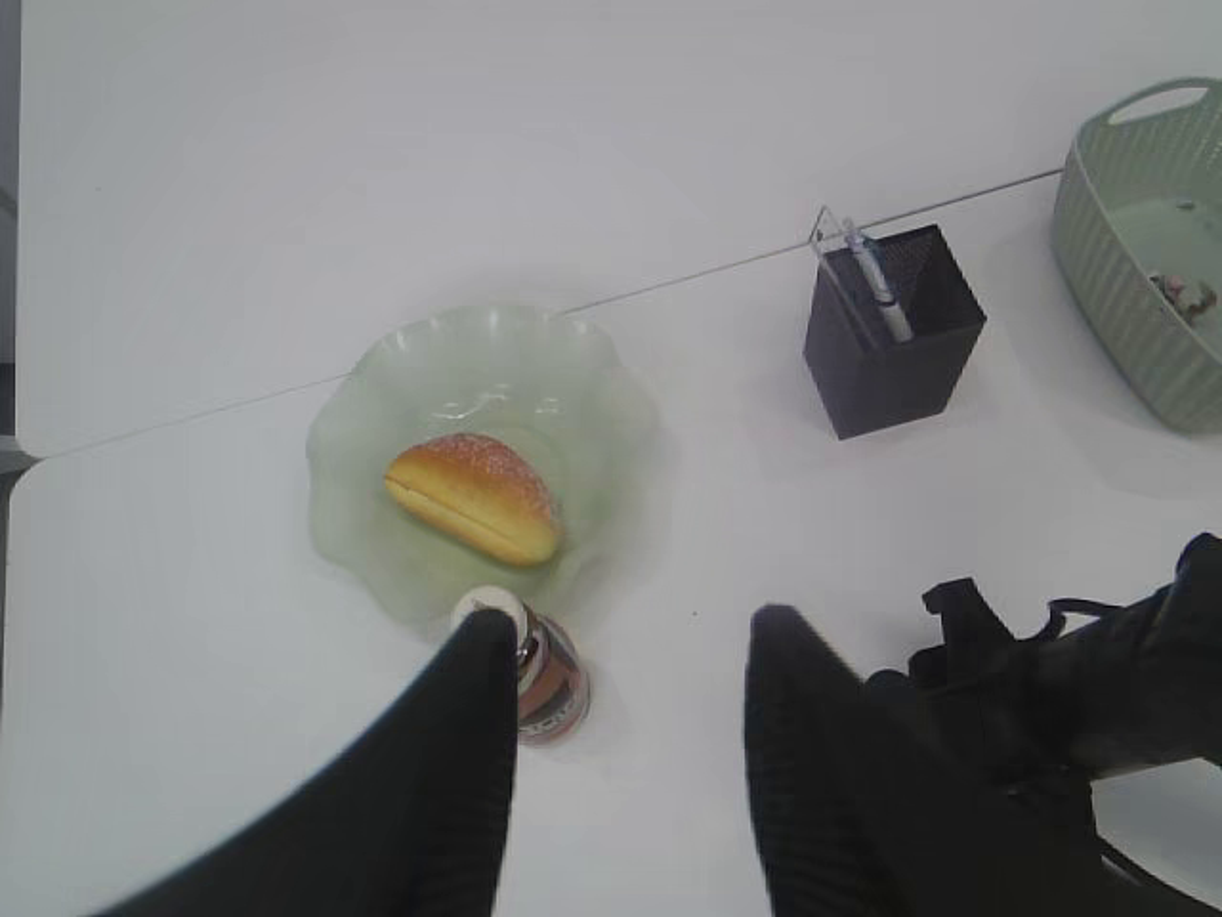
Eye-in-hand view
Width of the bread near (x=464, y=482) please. 2.4 inches
